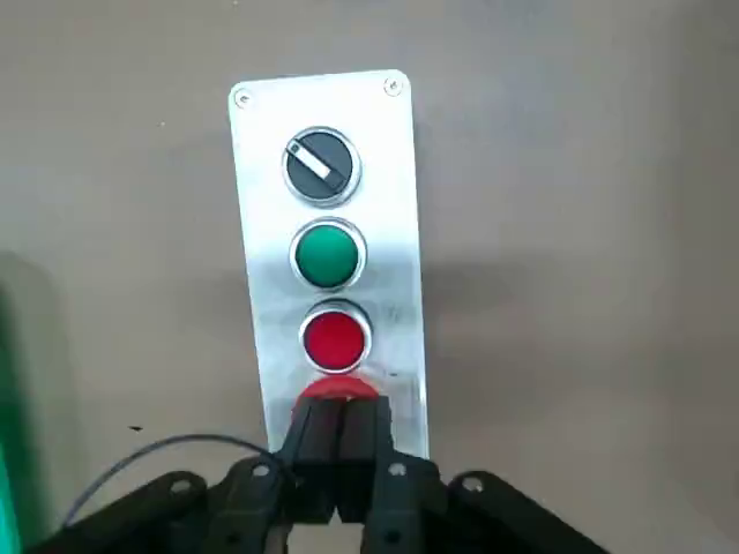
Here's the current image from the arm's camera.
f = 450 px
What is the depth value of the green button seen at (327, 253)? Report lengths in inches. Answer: About 6.7 in from the camera.
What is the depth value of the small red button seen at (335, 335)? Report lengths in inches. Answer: About 6.8 in from the camera.
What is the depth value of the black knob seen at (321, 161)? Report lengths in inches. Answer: About 6.4 in from the camera.
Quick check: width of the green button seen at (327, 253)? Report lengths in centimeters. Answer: I'd put it at 2.4 cm.
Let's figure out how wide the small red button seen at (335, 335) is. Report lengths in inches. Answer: roughly 0.9 in
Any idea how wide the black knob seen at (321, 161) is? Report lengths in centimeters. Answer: I'd put it at 2.8 cm.
